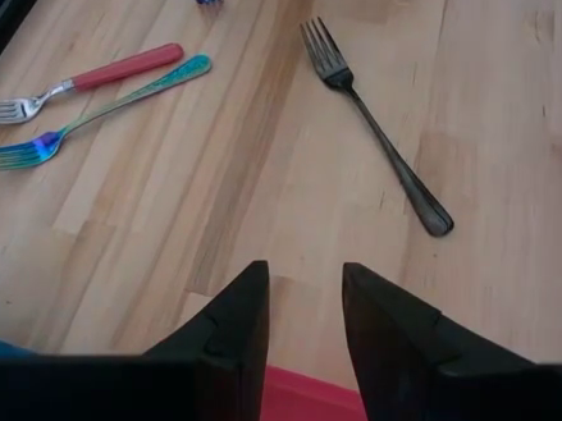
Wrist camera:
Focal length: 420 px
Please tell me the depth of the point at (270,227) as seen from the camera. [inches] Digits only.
11.7
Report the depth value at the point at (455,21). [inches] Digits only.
14.3
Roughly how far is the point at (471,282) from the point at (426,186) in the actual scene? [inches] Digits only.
2.9
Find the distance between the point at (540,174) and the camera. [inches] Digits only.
11.8
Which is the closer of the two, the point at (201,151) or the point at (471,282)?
point at (471,282)
